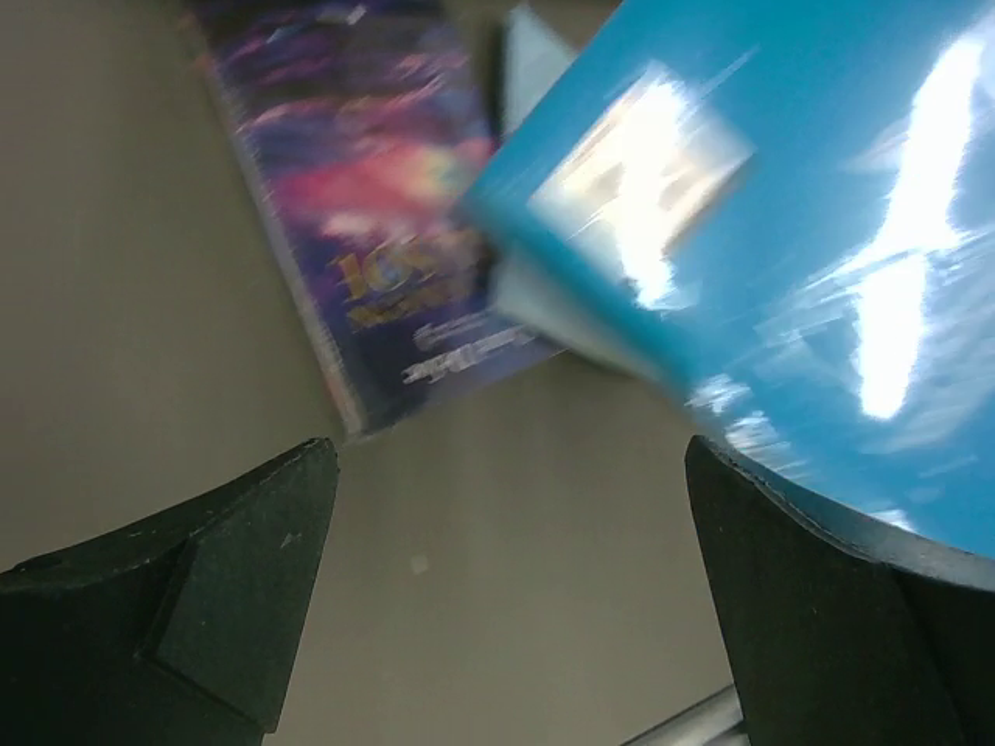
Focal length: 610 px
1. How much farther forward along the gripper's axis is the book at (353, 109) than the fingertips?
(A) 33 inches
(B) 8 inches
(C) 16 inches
B
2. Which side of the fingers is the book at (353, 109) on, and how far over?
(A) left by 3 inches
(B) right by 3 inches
A
